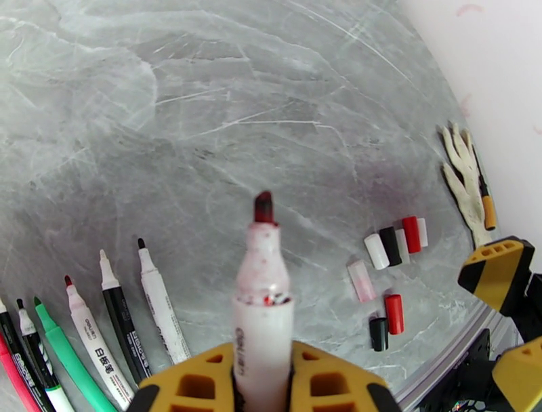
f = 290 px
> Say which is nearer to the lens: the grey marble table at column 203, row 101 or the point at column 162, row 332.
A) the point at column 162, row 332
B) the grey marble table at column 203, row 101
A
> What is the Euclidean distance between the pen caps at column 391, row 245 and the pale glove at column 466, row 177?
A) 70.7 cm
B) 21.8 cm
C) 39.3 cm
B
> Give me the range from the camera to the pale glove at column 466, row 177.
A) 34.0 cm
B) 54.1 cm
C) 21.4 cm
A
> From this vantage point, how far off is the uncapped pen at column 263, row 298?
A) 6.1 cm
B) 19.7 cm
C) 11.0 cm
A
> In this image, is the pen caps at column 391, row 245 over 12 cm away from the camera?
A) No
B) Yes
B
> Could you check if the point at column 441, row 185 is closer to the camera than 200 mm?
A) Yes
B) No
B
